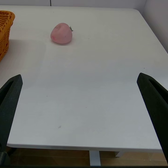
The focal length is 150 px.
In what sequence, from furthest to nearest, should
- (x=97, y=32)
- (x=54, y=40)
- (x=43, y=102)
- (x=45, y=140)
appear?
(x=97, y=32), (x=54, y=40), (x=43, y=102), (x=45, y=140)

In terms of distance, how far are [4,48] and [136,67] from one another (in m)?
0.329

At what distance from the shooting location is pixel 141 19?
0.608 meters

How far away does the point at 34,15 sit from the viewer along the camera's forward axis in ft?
1.673

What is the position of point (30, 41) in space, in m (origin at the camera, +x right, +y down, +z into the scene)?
(-0.146, -0.118, 0.398)

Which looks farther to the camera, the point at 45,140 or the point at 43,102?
the point at 43,102

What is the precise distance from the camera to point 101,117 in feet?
0.916

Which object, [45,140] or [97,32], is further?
[97,32]

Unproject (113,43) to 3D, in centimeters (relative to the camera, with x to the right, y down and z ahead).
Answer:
(8.4, -11.8, 46.1)

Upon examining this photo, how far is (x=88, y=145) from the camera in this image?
0.238 metres

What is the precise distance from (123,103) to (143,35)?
310 millimetres

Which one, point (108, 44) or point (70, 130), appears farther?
point (108, 44)

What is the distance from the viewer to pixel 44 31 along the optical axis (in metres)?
0.444

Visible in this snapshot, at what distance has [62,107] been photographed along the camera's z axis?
0.903 feet

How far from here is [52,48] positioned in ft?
1.284

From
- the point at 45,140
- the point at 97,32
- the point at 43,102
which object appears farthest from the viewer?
the point at 97,32

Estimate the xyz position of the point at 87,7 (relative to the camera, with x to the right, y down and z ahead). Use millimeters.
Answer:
(13, -309, 618)

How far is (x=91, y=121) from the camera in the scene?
0.270m

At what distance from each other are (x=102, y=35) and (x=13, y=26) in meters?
0.279

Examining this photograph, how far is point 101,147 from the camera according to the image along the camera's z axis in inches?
9.50

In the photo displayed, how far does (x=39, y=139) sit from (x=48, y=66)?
0.172 m

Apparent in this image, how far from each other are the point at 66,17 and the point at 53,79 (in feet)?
1.026

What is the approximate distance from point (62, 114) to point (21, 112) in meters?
0.074
